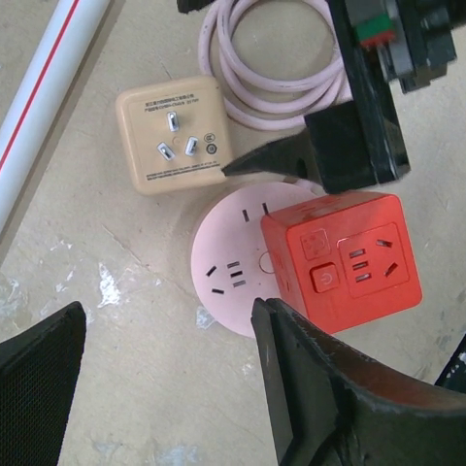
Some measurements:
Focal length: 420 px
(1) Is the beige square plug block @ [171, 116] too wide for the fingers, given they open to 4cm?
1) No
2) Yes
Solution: 2)
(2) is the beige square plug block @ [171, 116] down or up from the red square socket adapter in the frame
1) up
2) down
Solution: 1)
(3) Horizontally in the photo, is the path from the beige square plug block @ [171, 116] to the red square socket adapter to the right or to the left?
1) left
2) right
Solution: 2)
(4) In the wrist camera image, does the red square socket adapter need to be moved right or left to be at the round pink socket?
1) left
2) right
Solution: 1)
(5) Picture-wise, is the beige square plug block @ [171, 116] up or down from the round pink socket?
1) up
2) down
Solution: 1)
